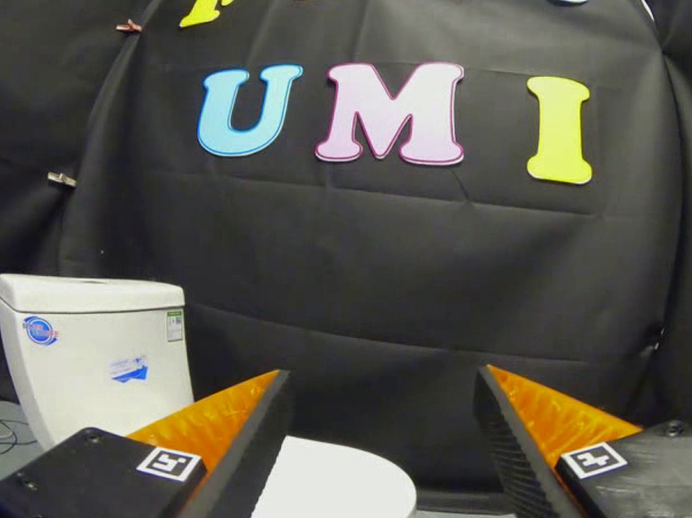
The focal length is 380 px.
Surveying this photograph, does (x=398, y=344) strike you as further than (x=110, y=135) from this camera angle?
No

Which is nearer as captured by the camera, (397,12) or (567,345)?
(567,345)

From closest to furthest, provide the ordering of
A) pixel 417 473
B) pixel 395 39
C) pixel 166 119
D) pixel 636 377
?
pixel 636 377, pixel 417 473, pixel 395 39, pixel 166 119

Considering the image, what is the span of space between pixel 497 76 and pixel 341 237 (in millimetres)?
635

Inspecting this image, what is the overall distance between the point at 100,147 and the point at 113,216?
0.314 metres

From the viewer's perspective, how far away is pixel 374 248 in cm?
85.6

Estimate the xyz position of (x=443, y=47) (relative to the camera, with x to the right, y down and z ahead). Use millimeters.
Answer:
(259, -670, 861)

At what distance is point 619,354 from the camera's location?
2.224 feet

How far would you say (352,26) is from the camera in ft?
3.085

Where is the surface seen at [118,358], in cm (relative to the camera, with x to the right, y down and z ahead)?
(-37.8, 19.8, 52.2)

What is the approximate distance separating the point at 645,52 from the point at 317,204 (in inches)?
44.63

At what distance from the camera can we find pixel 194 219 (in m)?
0.998

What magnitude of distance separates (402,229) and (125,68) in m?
1.337

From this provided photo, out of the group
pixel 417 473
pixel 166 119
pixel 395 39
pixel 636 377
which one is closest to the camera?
pixel 636 377

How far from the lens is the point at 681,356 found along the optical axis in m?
0.561

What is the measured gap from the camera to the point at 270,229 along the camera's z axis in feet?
3.054

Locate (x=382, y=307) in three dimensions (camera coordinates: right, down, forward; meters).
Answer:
(0.080, 0.127, 0.836)

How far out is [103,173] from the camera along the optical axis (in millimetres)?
1127

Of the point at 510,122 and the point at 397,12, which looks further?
the point at 397,12

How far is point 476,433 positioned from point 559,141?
83.0 centimetres

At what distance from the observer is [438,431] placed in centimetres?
77.6

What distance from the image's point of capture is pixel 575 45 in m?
0.758

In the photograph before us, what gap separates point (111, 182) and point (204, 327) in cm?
69.8
